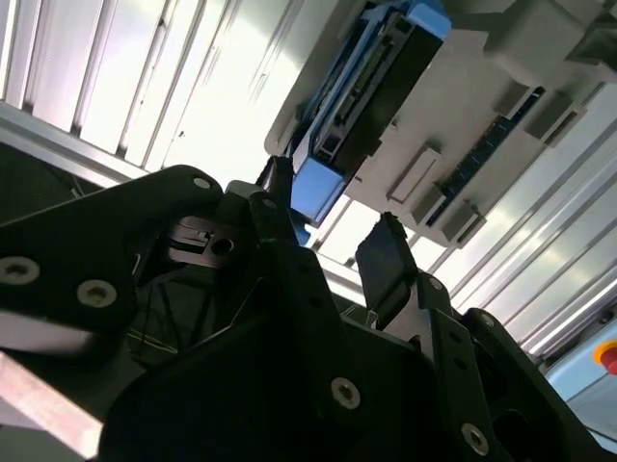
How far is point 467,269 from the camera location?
397 mm

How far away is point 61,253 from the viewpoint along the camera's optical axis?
0.065 meters

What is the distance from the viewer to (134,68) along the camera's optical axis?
301mm

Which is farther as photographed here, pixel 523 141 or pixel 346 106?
pixel 523 141

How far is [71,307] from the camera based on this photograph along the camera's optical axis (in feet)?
0.191

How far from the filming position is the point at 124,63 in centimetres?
29.9

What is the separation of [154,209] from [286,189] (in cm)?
5.2

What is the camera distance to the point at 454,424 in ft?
0.221

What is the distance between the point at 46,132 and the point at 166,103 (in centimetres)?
11.0

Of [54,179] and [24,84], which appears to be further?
[54,179]

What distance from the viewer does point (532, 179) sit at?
0.346m

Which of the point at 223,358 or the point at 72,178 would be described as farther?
the point at 72,178

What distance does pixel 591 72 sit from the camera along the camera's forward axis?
27.3 cm

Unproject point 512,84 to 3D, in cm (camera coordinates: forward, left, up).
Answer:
(29.8, -16.2, 11.4)

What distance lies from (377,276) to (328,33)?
0.728 ft

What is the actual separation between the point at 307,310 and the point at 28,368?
0.046m

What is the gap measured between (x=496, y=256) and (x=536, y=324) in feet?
0.382

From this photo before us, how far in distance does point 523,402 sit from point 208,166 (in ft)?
0.997

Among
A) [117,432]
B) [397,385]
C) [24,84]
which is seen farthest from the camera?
[24,84]

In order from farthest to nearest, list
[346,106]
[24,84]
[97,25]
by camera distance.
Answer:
[24,84], [97,25], [346,106]

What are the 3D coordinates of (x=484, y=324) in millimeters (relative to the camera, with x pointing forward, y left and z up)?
(112, -52, -28)

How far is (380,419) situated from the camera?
71 millimetres

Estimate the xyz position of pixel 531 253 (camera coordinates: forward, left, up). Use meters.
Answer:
(0.385, -0.228, -0.025)
